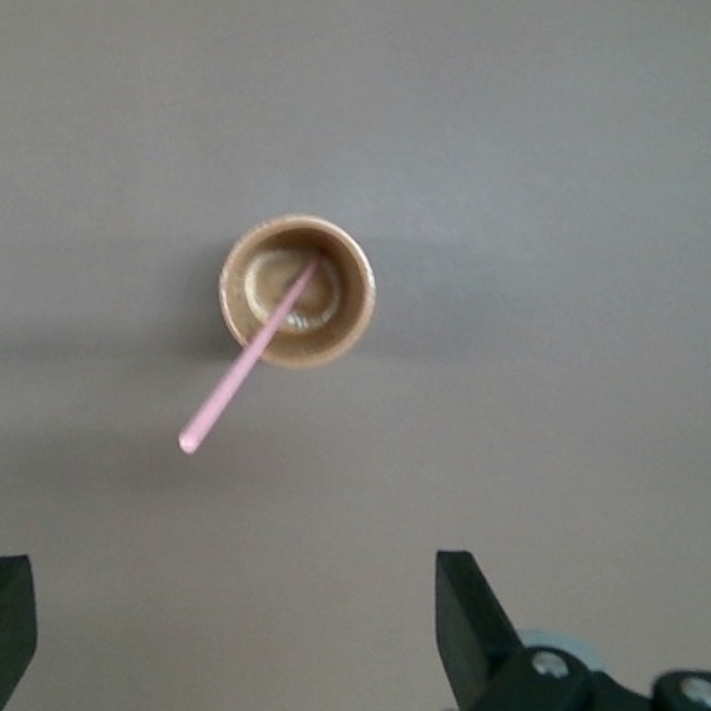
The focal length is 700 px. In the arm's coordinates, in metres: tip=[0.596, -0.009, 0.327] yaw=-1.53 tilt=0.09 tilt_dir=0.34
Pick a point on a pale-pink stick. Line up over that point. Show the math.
Pale-pink stick: at (223, 395)
Going straight down, the gripper lands at: (273, 381)
Error right in the picture: about -0.018 m
Error up in the picture: about 0.017 m
Picture right, in the arm's axes = (cos(yaw), sin(yaw)) = (cos(-1.53), sin(-1.53)) = (0.041, -0.999)
Picture up, in the arm's axes = (-sin(yaw), cos(yaw)) = (0.999, 0.041)
Move = error right * picture right + error up * picture up = -0.018 * (0.041, -0.999) + 0.017 * (0.999, 0.041) = (0.016, 0.019) m
Goal = tip + move = (0.596, -0.009) + (0.016, 0.019) = (0.612, 0.010) m
Length of the move = sqrt(0.016^2 + 0.019^2) = 0.025 m
Lined up to begin with (within 0.02 m)? 0.025 >= 0.02, so no
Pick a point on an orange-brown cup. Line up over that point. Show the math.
Orange-brown cup: at (326, 319)
Going straight down, the gripper lands at: (273, 381)
Error right in the picture: about 0.035 m
Error up in the picture: about 0.046 m
Picture right, in the arm's axes = (cos(yaw), sin(yaw)) = (cos(-1.53), sin(-1.53)) = (0.041, -0.999)
Picture up, in the arm's axes = (-sin(yaw), cos(yaw)) = (0.999, 0.041)
Move = error right * picture right + error up * picture up = 0.035 * (0.041, -0.999) + 0.046 * (0.999, 0.041) = (0.047, -0.033) m
Goal = tip + move = (0.596, -0.009) + (0.047, -0.033) = (0.643, -0.042) m
Length of the move = sqrt(0.047^2 + (-0.033)^2) = 0.057 m
Lined up to begin with (within 0.02 m)? 0.057 >= 0.02, so no
